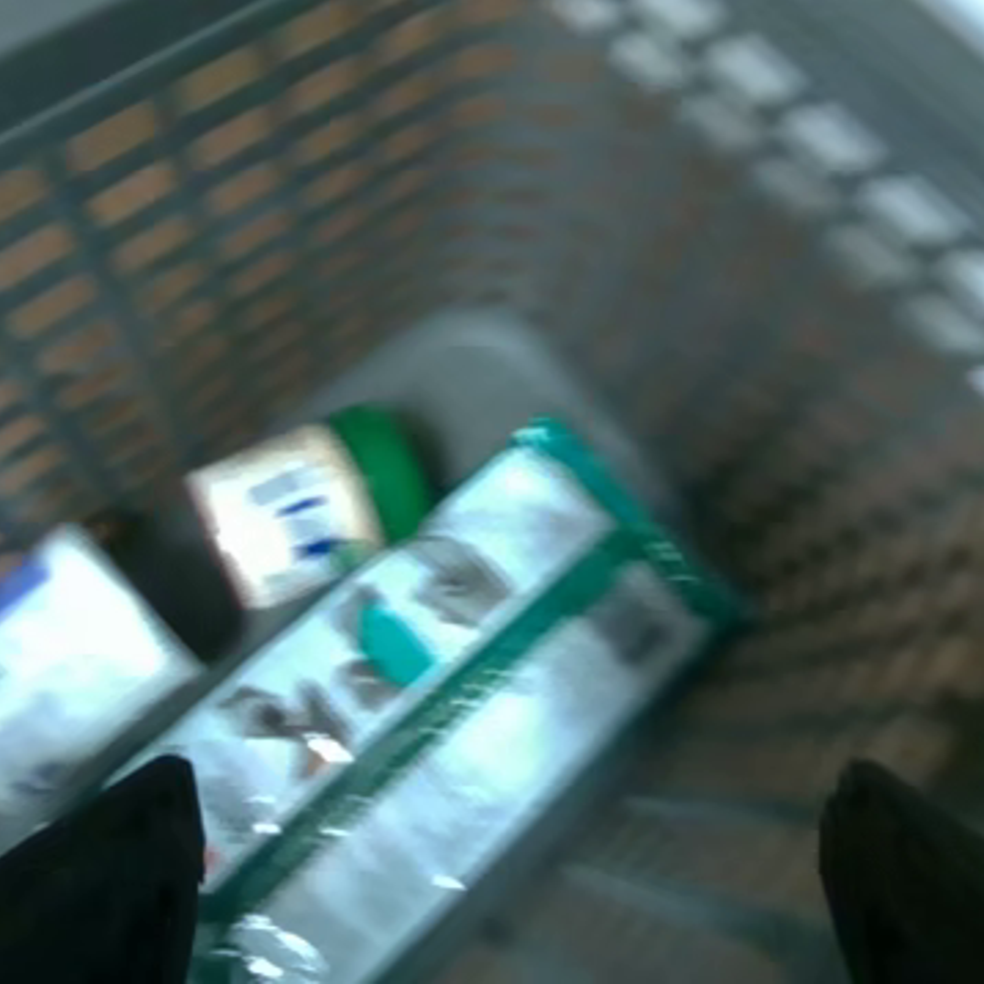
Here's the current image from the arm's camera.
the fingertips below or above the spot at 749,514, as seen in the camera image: Below
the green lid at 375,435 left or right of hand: Left
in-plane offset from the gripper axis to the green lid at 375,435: Left 5.9 centimetres; down 7.8 centimetres
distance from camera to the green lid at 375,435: 38.9 centimetres
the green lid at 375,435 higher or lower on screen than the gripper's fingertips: Higher
